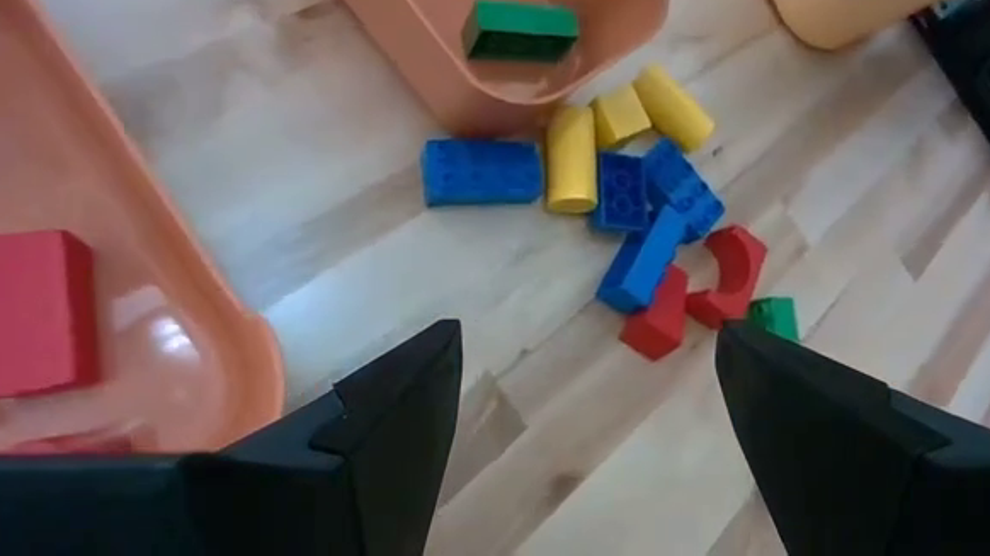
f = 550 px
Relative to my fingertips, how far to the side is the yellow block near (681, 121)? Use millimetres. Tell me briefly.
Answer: Roughly 84mm to the right for the yellow block near (681, 121).
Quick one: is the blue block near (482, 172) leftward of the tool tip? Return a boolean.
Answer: True
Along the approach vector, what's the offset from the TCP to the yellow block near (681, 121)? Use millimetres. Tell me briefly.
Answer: About 277mm, forward only.
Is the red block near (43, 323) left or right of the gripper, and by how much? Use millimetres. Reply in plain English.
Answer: 198mm to the left to line up with the red block near (43, 323).
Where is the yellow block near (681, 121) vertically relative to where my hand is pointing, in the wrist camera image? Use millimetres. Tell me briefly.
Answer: 14mm up.
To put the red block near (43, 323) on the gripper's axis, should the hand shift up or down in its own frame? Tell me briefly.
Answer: It's down in the gripper's frame.
